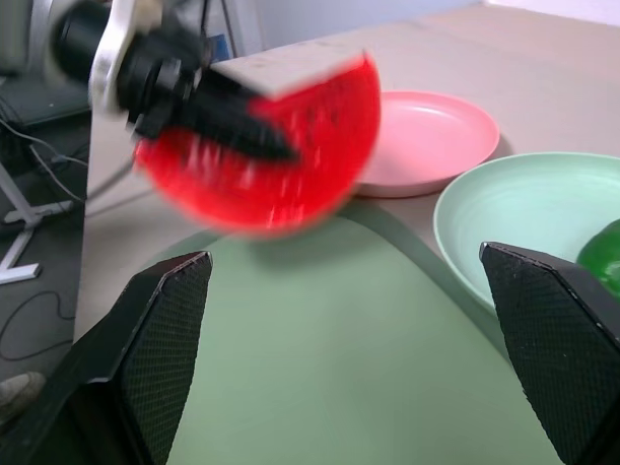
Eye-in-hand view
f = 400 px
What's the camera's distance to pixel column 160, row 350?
6.9cm

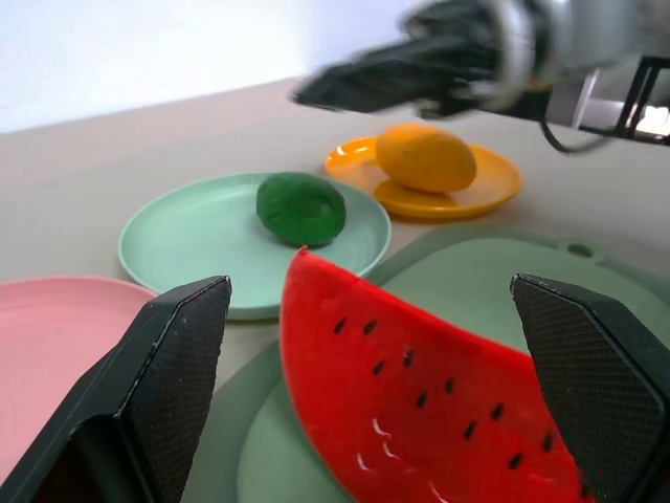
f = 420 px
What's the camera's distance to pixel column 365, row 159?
45.4cm

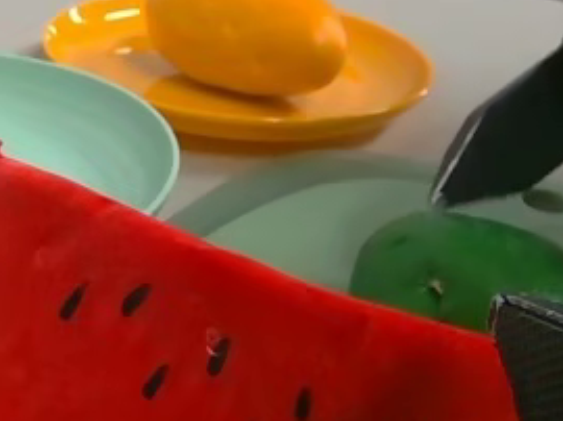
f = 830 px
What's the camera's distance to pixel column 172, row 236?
13.5cm

